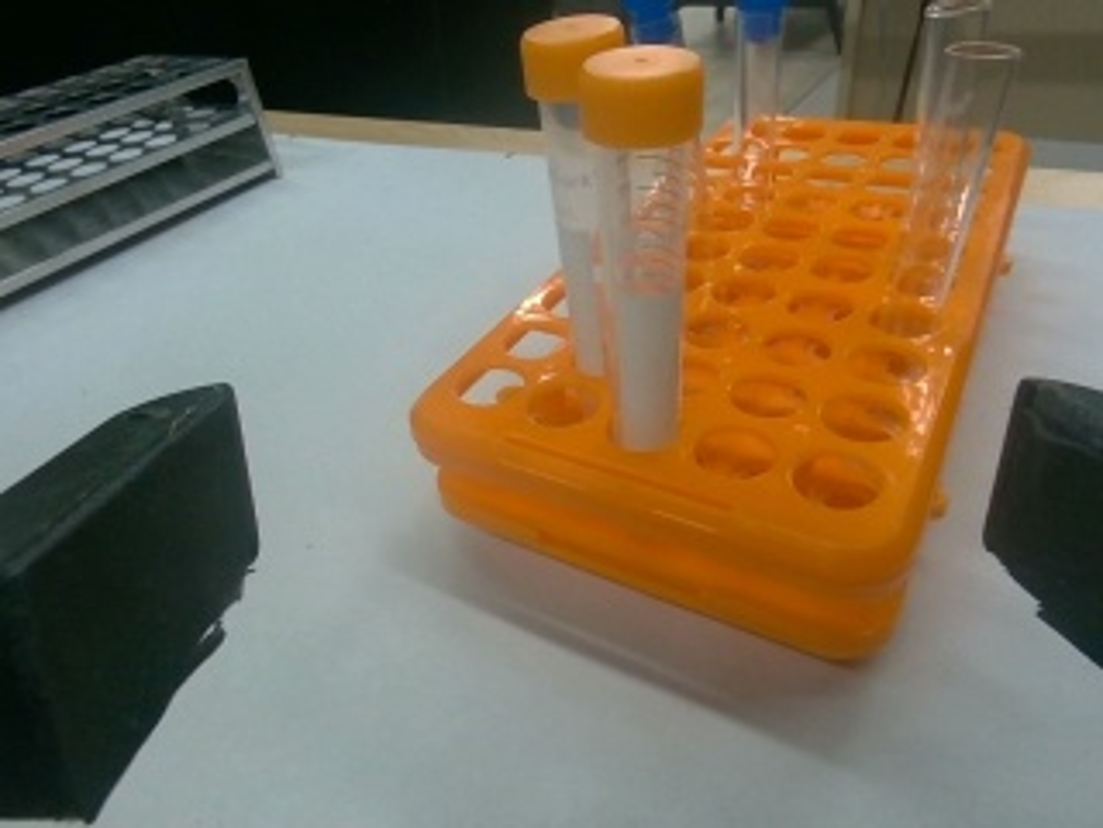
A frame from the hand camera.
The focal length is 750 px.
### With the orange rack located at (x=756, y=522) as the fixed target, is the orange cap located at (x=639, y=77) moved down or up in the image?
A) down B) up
A) down

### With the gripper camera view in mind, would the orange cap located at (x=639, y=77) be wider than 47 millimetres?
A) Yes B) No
B) No

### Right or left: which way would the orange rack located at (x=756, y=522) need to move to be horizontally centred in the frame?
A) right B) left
B) left

